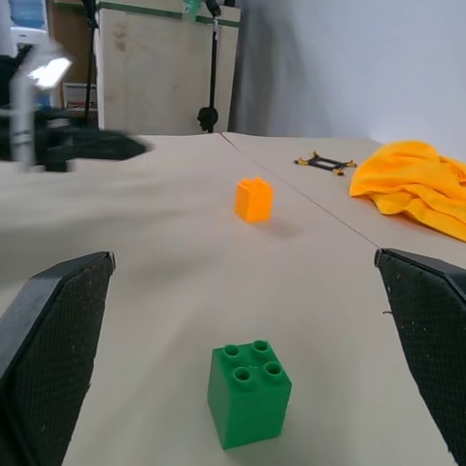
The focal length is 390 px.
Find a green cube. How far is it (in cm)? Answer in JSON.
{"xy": [249, 393], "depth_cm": 17.8}
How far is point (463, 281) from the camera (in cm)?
7.4
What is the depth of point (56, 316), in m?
0.069
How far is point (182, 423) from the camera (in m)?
0.201
